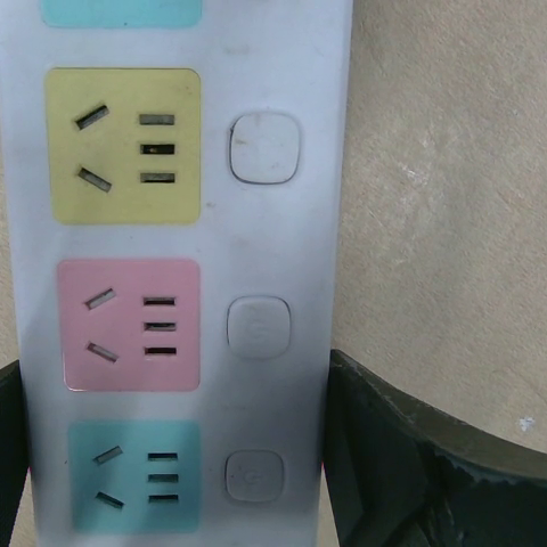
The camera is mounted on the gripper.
Is the width of the socket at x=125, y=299 too great for fingers that open to 0.02m? True or false?

true

Image-space vertical direction needed to move the socket onto the long white power strip: up or down?

up

State which way the yellow outlet must move sideways for it to be horizontally centred in the photo.

right

Identify the direction, left or right, in which the socket must move to be horizontally centred in the picture.

right

Looking from the socket in the image, is the yellow outlet up or down?

up

Is the width of the yellow outlet under 0.02m? True or false?

false

